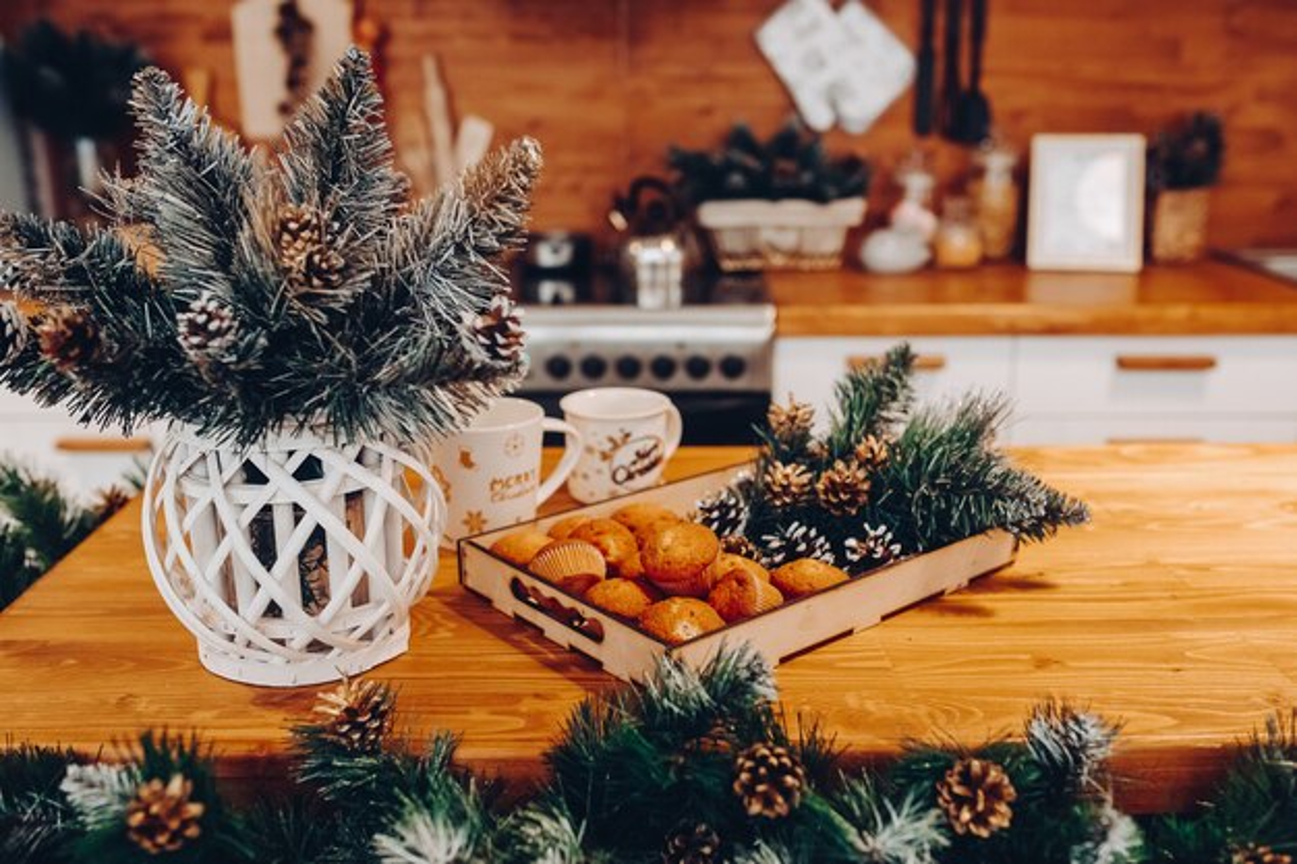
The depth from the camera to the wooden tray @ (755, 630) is 1.30 m.
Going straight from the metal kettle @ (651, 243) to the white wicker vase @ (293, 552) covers 1.52 m.
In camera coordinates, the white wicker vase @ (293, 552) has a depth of 1.26 m.
